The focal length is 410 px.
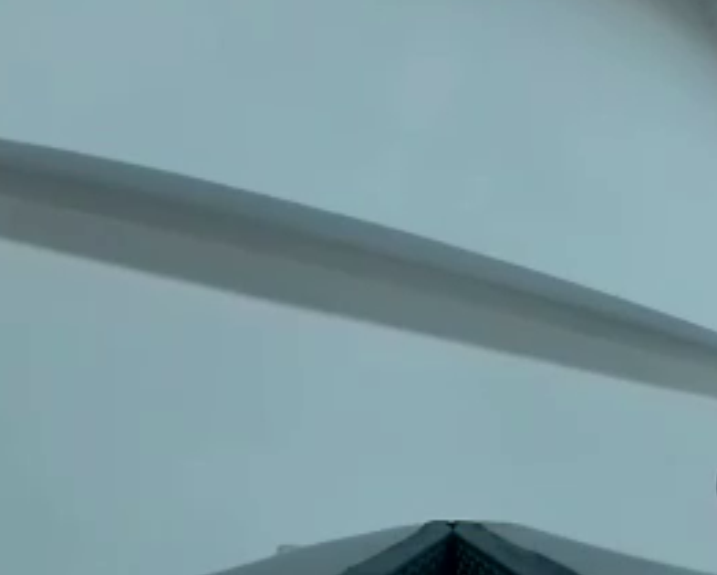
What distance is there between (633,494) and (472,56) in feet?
3.980

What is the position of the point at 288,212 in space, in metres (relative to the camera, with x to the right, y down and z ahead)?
(-0.132, -0.141, 0.787)

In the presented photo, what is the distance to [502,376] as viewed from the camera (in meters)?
0.886

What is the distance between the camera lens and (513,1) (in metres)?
0.991

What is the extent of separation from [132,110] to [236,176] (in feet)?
0.823

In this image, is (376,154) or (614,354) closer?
(376,154)

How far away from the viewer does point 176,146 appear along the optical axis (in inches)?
28.85

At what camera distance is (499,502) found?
81.4 cm

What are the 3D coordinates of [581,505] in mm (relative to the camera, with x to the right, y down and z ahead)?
(535, 543, 836)

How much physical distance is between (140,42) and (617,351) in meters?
1.334

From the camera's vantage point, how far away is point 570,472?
852 mm

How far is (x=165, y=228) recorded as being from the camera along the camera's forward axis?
2.812ft

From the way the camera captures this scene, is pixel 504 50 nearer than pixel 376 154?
No

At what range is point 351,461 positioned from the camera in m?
0.798

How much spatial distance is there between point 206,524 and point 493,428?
633 mm

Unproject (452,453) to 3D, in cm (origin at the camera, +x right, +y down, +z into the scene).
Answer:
(19.5, 35.9, 82.8)

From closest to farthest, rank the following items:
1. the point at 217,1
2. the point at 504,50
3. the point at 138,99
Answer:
the point at 138,99
the point at 217,1
the point at 504,50

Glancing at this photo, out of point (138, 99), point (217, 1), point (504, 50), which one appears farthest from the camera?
point (504, 50)

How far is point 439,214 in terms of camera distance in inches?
30.66

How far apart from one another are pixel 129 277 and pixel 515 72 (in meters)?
0.985

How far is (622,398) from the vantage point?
92.0cm

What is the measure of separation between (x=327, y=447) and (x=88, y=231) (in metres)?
0.665

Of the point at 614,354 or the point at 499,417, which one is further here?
the point at 614,354
